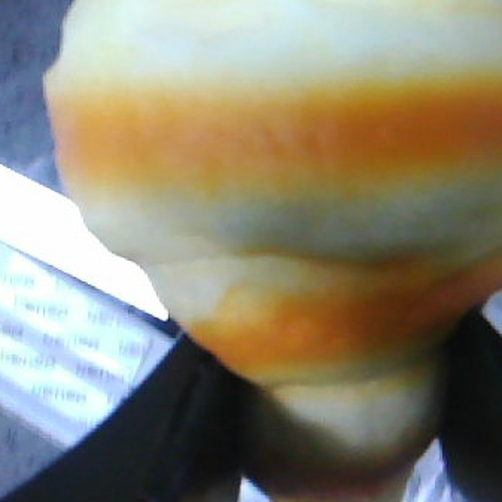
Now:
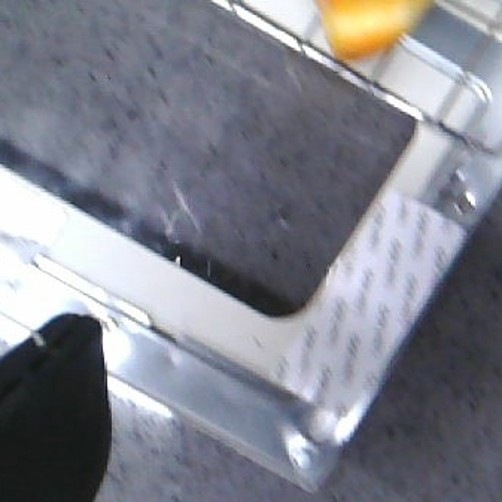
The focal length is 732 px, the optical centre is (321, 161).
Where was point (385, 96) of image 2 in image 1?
hidden
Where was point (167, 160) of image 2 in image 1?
hidden
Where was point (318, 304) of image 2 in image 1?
hidden
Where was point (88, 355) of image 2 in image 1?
on the gripper
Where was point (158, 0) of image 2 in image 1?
hidden
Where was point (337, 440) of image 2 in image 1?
out of view
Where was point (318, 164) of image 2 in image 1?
hidden
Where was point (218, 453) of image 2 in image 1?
out of view
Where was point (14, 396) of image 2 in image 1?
on the gripper
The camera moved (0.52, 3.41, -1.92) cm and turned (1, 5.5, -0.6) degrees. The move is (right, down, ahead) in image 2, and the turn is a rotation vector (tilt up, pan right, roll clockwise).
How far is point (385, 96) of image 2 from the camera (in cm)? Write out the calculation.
Match in image 1: hidden, so can't triangulate
Depth by eye ≈ 24.7 cm
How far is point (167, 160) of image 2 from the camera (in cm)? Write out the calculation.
Match in image 1: hidden, so can't triangulate
Depth by eye ≈ 27.0 cm
